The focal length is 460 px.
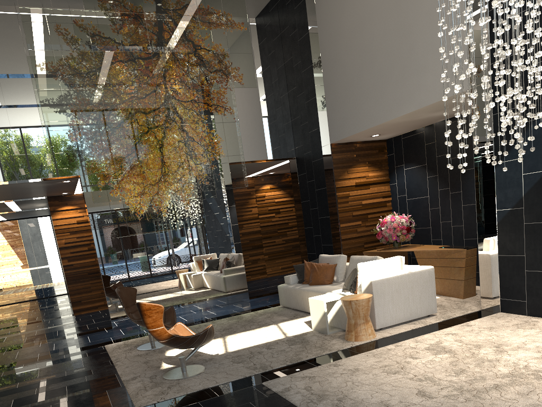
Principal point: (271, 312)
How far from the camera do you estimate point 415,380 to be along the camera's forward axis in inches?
160

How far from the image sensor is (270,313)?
311 inches

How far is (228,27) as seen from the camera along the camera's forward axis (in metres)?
7.89

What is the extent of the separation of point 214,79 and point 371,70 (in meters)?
2.67

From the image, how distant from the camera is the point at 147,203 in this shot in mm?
7677

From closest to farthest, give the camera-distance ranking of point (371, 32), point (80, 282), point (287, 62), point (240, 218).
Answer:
point (371, 32)
point (287, 62)
point (80, 282)
point (240, 218)

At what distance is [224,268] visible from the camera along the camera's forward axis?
9.36 meters

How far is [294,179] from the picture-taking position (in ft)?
32.8

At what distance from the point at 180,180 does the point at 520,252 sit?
537 cm

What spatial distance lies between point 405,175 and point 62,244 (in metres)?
7.76

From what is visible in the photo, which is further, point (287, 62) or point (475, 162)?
point (287, 62)

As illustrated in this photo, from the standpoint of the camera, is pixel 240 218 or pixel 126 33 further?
pixel 240 218

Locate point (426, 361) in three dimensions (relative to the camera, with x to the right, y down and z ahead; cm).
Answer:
(153, 48, 449)

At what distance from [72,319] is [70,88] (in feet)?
16.9

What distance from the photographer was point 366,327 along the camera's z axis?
5495 mm

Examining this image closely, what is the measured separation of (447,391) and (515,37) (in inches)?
159

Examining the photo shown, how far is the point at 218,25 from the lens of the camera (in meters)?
7.81

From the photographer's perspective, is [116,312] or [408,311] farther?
[116,312]

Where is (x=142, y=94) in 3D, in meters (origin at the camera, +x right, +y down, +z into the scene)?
(-2.09, -3.56, 7.44)

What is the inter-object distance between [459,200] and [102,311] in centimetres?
818

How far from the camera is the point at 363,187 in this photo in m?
8.91

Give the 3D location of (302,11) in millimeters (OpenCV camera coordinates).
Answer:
(581, -5563, 8421)

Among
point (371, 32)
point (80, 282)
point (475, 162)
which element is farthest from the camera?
point (80, 282)
